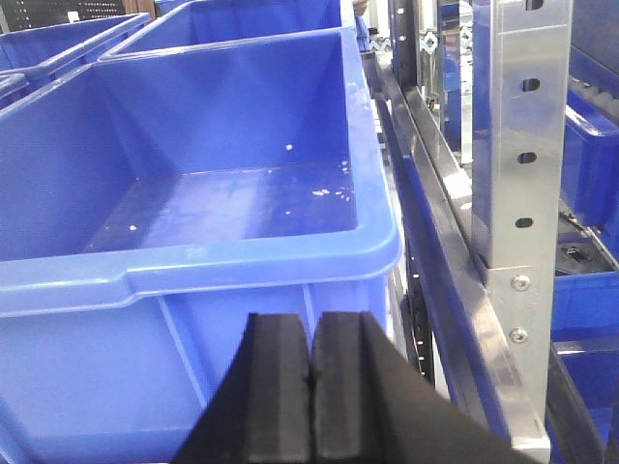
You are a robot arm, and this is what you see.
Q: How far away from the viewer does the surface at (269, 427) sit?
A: 7.6 centimetres.
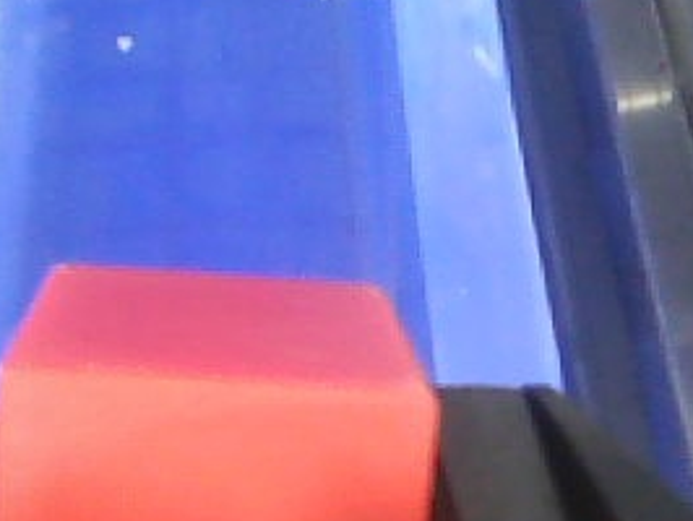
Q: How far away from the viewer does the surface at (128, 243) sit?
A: 39.7 centimetres.
